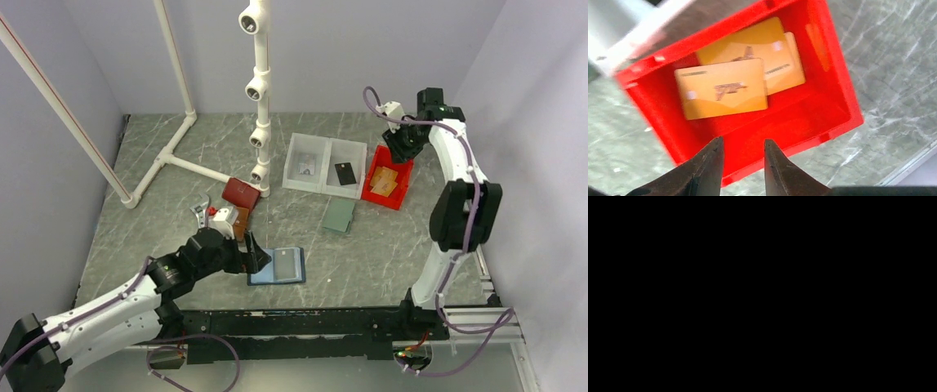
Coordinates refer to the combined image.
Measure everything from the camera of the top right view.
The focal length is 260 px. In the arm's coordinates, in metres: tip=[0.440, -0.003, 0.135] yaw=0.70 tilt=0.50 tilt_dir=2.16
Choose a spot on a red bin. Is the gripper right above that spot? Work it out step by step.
Red bin: at (835, 89)
Where the gripper would land: (739, 85)
Gap right in the picture: about 0.079 m
Gap up in the picture: about 0.011 m
Picture right, in the arm's axes = (cos(yaw), sin(yaw)) = (cos(0.70), sin(0.70)) = (0.765, 0.644)
Picture up, in the arm's axes = (-sin(yaw), cos(yaw)) = (-0.644, 0.765)
Move = gap right * picture right + gap up * picture up = 0.079 * (0.765, 0.644) + 0.011 * (-0.644, 0.765) = (0.053, 0.059) m
Goal = tip + move = (0.440, -0.003) + (0.053, 0.059) = (0.493, 0.056) m
Distance to move = sqrt(0.053^2 + 0.059^2) = 0.079 m
Lined up (within 0.02 m)? 0.079 >= 0.02, so no
